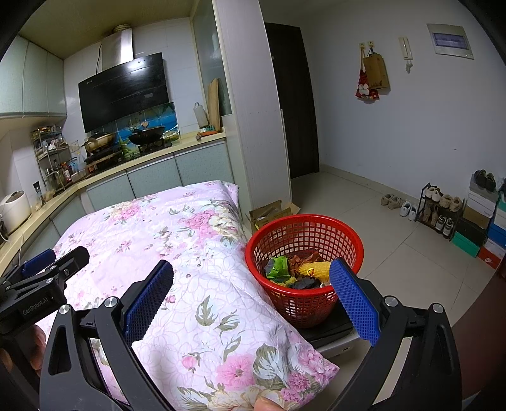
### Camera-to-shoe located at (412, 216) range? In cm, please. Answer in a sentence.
Looking through the camera, the shoe located at (412, 216) is about 121.2 centimeters away.

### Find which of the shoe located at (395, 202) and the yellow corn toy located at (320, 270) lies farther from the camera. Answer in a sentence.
Of the shoe located at (395, 202) and the yellow corn toy located at (320, 270), the more remote from the camera is the shoe.

